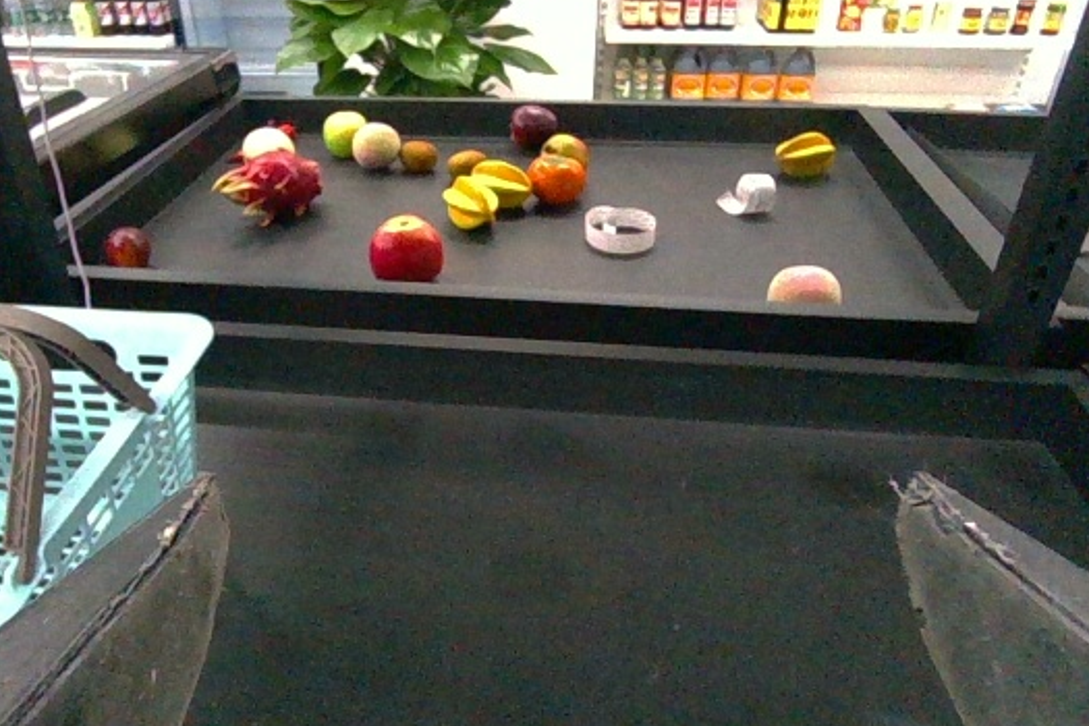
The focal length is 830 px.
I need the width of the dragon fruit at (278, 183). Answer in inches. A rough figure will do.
5
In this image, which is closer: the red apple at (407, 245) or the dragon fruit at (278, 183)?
red apple
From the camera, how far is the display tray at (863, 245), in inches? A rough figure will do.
46
